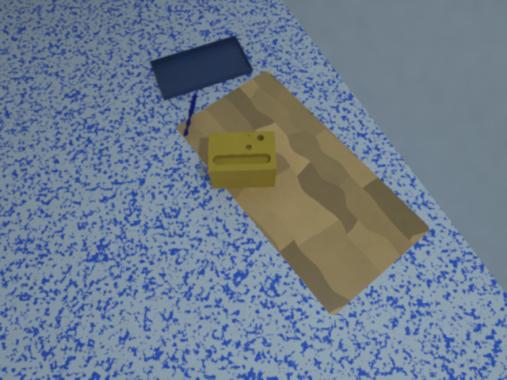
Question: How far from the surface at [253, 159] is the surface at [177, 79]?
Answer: Approx. 294 mm

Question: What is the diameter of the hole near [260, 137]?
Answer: Approx. 13 mm

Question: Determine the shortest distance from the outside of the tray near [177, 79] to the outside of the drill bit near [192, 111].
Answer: Approx. 14 mm

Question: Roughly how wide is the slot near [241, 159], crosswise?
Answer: Approx. 20 mm

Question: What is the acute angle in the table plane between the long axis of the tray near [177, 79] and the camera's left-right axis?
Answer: Approx. 22°

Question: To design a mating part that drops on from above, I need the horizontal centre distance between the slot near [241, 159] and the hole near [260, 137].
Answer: Approx. 55 mm

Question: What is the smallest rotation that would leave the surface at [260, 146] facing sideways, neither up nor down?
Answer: Approx. 90°

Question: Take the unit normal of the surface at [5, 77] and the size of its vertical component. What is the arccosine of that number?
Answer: Approx. 0°

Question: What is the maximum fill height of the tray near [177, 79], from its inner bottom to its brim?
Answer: Approx. 14 mm

